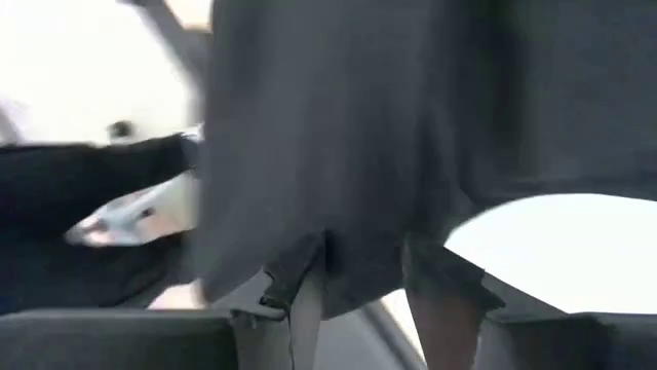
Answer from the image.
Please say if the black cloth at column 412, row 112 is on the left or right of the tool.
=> right
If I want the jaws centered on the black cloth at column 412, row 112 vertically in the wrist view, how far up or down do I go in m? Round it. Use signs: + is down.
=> -0.04
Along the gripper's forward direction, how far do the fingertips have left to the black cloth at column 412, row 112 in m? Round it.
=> 0.03
